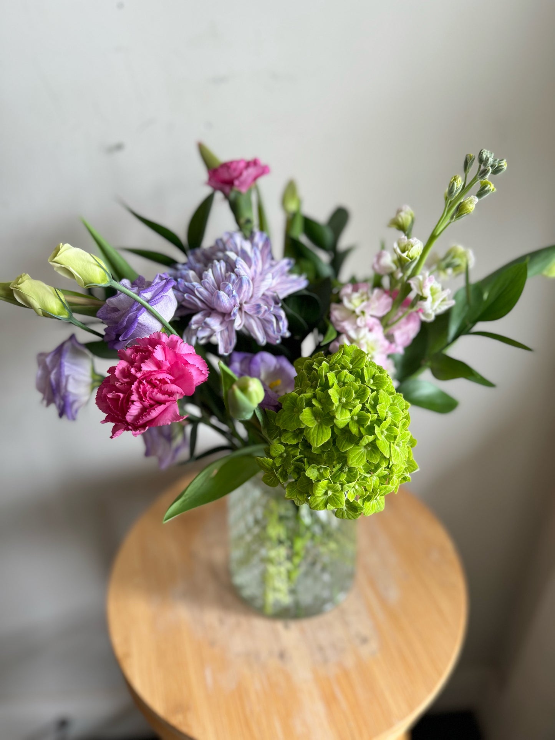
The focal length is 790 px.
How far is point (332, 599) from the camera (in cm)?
75.5
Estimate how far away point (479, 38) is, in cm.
68.8
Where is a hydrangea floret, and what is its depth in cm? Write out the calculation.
Location: (340, 435)
Endpoints: (336, 515), (348, 346)
Size in pixels = sqrt((348 - 336)**2 + (515 - 346)**2) = 169 px
Physical size ~ 10.6 cm
Distance from the camera = focal length * physical size / size in pixels = 790 * 10.6 / 169 = 49.6 cm
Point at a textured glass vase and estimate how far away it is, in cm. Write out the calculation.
Location: (288, 553)
Endpoints: (227, 496), (340, 601)
Size in pixels = sqrt((340 - 227)**2 + (601 - 496)**2) = 154 px
Physical size ~ 14.1 cm
Distance from the camera = focal length * physical size / size in pixels = 790 * 14.1 / 154 = 72.3 cm
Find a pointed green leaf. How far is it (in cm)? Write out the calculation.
Location: (217, 480)
Endpoints: (163, 517), (263, 448)
Size in pixels = sqrt((263 - 163)**2 + (517 - 448)**2) = 121 px
Physical size ~ 9.0 cm
Distance from the camera = focal length * physical size / size in pixels = 790 * 9.0 / 121 = 58.8 cm
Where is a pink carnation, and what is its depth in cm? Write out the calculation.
Location: (149, 383)
Endpoints: (103, 423), (191, 346)
Size in pixels = sqrt((191 - 103)**2 + (423 - 346)**2) = 117 px
Physical size ~ 7.0 cm
Distance from the camera = focal length * physical size / size in pixels = 790 * 7.0 / 117 = 47.3 cm
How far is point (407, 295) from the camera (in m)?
0.562
